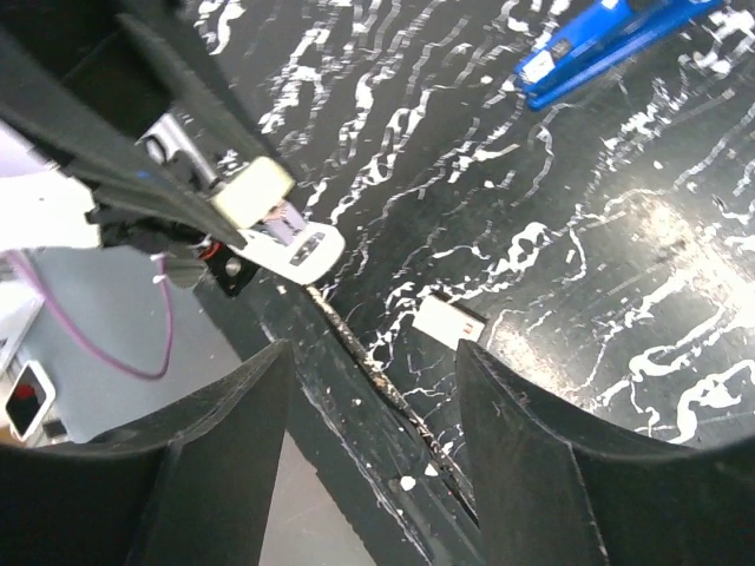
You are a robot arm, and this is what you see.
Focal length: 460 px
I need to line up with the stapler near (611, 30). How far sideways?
Just about 16.1 cm right.

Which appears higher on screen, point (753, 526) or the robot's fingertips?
In the image, the robot's fingertips appear higher than point (753, 526).

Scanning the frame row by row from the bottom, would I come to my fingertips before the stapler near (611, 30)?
Yes.

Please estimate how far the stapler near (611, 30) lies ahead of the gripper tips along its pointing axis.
The stapler near (611, 30) is 25.7 cm ahead.

